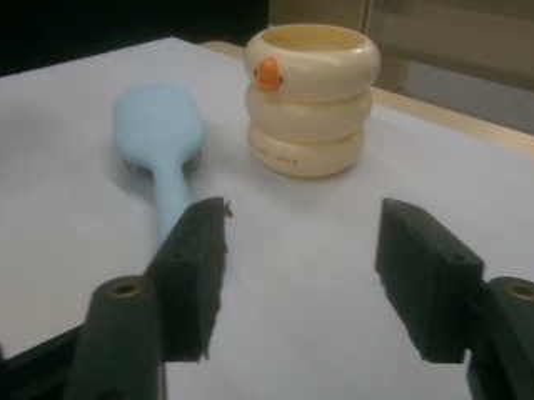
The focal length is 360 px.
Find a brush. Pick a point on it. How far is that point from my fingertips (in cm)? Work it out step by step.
Where the fingertips would meet: at (298, 221), depth ≈ 11.2 cm
Brush: at (159, 125), depth ≈ 28.8 cm
Ahead = object depth - fingertip depth = 28.8 - 11.2 = 17.6 cm
Right of the fingertips ≈ -9.6 cm
Down from the fingertips ≈ -6.5 cm
Total distance = √(ahead² + right² + down²) = √(17.6² + (-9.6)² + (-6.5)²) = 21.1 cm
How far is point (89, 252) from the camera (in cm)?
23.6
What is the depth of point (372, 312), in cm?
20.4
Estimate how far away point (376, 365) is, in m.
0.18
